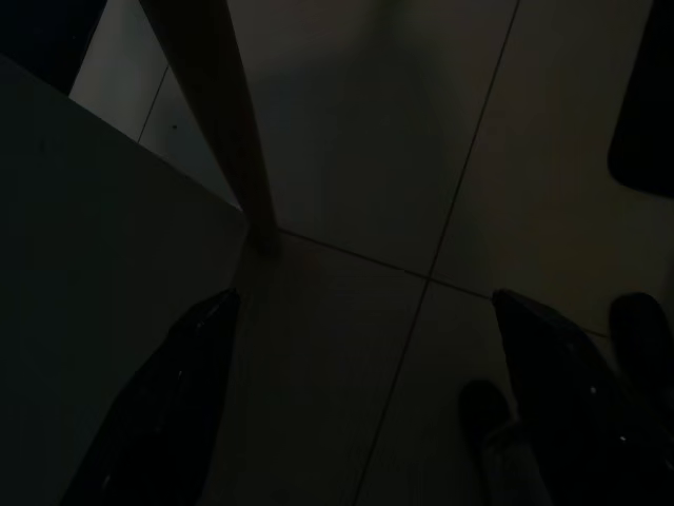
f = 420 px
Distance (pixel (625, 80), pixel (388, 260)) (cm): 50.8
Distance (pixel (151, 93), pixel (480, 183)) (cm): 66.1
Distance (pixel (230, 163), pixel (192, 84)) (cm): 11.9
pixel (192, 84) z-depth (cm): 31.4
